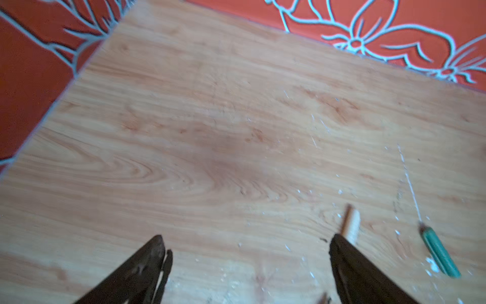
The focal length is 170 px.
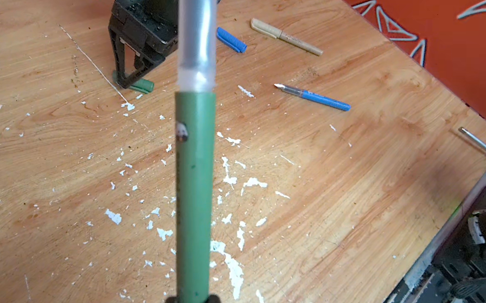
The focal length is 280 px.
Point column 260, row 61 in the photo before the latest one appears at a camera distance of 33.0 cm.
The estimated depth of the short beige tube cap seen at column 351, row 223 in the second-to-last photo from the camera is 24.0 cm.
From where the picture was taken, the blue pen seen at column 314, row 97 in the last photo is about 46.4 cm away.
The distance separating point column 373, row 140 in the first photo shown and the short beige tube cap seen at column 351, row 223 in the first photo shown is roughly 14.7 cm.
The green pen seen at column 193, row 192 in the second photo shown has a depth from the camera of 8.3 cm.
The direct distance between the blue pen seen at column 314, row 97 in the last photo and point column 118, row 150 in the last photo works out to 30.5 cm.
